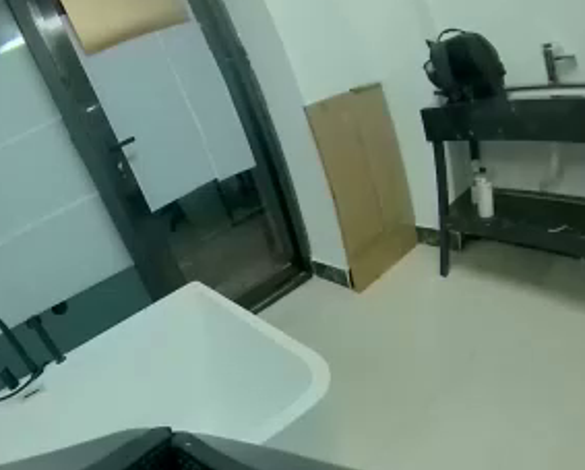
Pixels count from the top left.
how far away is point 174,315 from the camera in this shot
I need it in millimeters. roughly 996 mm
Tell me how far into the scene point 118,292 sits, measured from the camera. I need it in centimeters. roughly 133.3 cm
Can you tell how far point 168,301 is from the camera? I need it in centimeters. roughly 99.1 cm
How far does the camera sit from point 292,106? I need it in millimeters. roughly 1531 mm
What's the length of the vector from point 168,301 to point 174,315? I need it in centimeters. roughly 5.7 cm
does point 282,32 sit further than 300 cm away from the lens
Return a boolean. false
